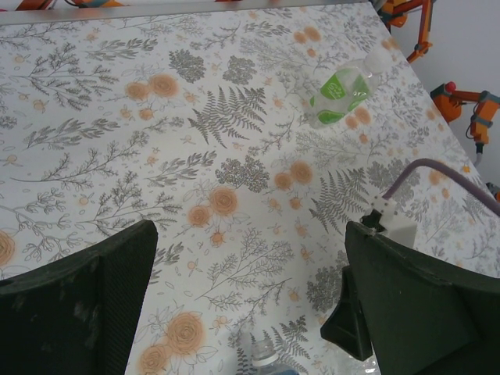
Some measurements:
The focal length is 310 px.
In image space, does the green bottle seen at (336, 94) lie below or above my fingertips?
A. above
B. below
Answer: A. above
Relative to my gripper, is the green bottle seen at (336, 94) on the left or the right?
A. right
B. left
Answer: A. right
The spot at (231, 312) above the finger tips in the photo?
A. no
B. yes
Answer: A. no
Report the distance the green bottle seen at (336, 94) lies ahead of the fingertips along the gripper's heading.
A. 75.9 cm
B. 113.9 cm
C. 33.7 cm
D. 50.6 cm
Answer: C. 33.7 cm
